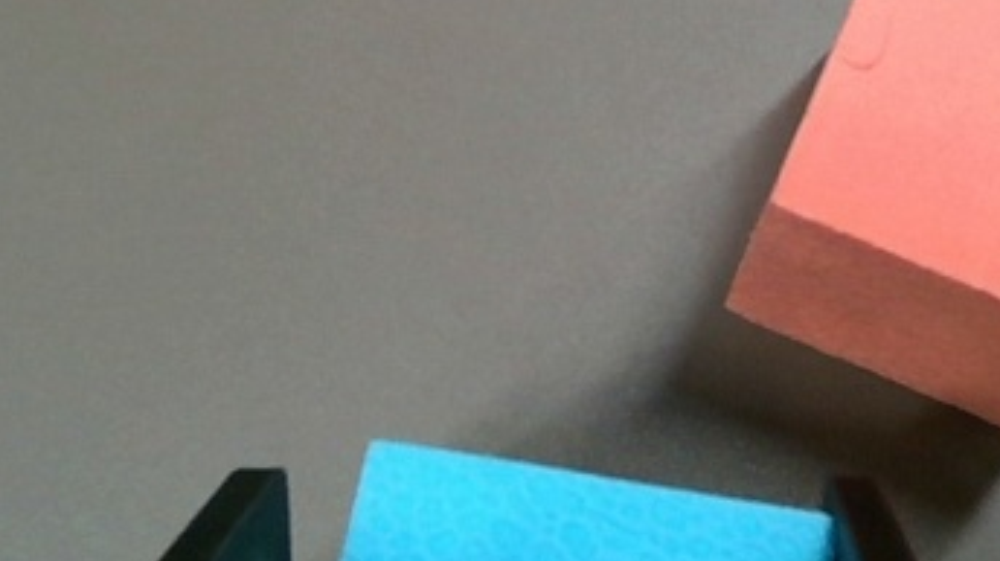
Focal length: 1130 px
Should the camera swing left or right to carry the orange block at (986, 228) away from the centre of the view?
=> left
Should a hand pushing the orange block at (986, 228) toward the gripper rest on its right side, camera's view?
=> yes
